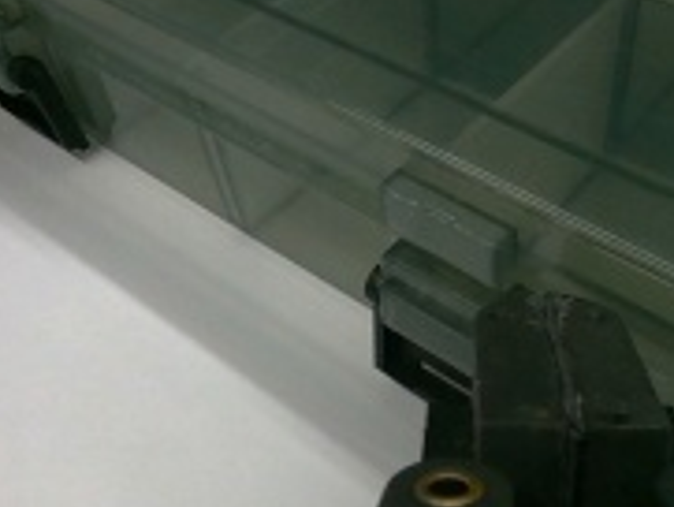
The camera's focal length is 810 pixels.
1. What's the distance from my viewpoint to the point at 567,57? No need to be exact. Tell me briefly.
The camera is 133 millimetres from the point at 567,57.
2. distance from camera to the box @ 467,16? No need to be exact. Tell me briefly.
Around 185 millimetres.
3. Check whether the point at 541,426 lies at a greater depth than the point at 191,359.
Nope
